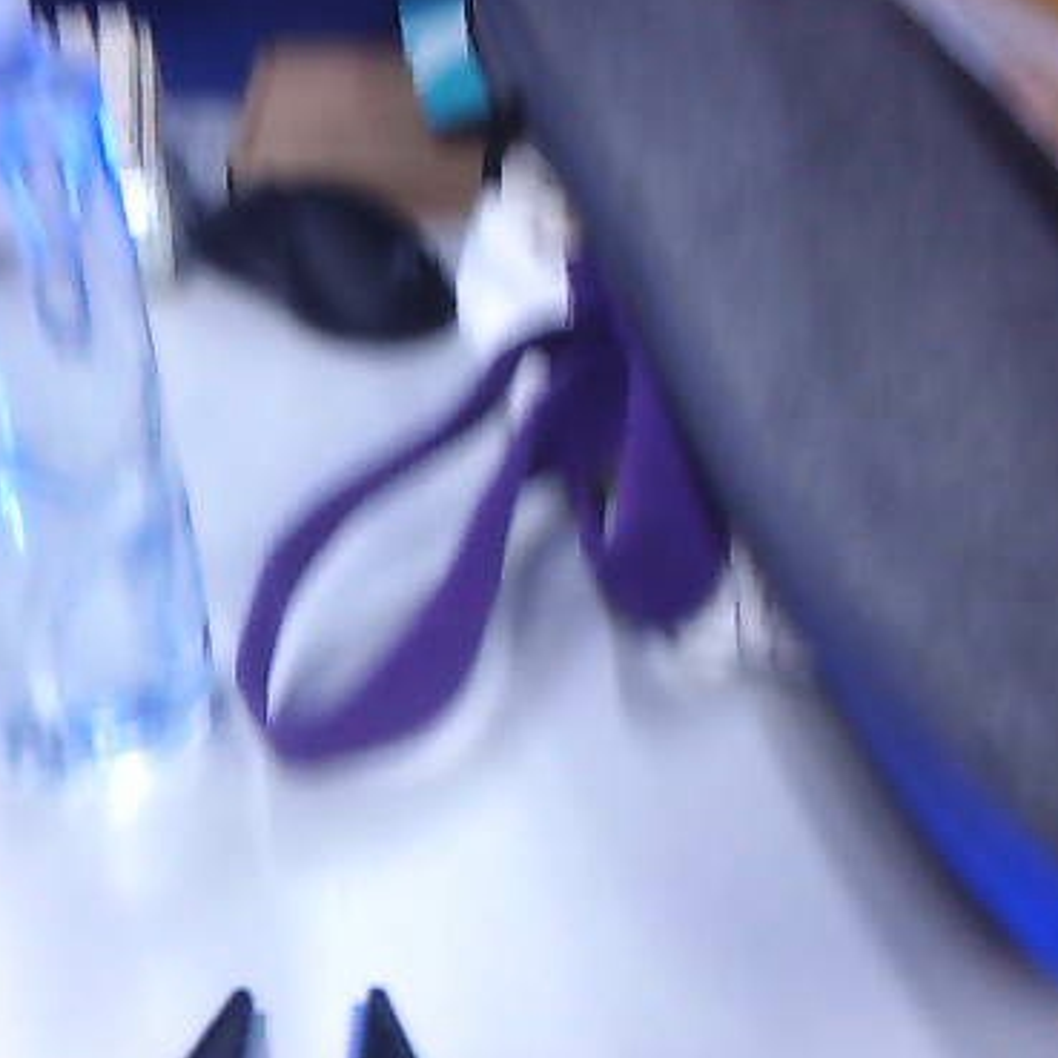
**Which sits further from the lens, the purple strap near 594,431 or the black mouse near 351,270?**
black mouse

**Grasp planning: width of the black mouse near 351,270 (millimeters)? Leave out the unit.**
52

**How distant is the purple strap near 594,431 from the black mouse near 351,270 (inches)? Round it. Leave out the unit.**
6

